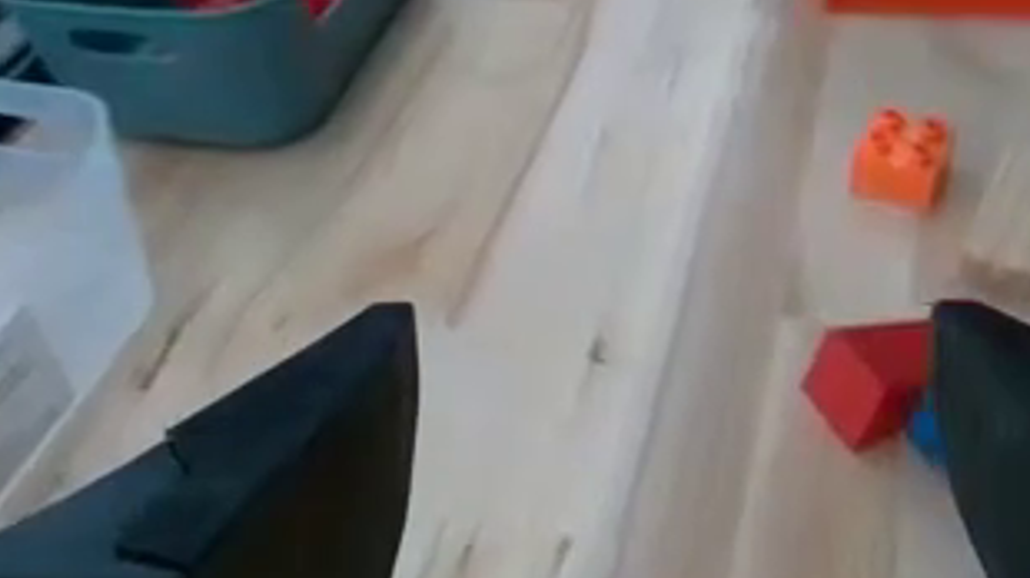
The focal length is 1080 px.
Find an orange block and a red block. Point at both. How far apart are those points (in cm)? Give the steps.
Orange block: pixel (905, 147), depth ≈ 41.2 cm
Red block: pixel (868, 377), depth ≈ 32.6 cm
Offset across the image ≈ 8.0 cm
Depth offset = 41.2 − 32.6 = 8.6 cm
Straight-line distance = √(offset across the image² + depth offset²) = √(8.0² + 8.6²) = 11.7 cm
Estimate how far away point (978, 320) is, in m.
0.10
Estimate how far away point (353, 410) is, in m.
0.08
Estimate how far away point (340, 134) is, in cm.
47.5
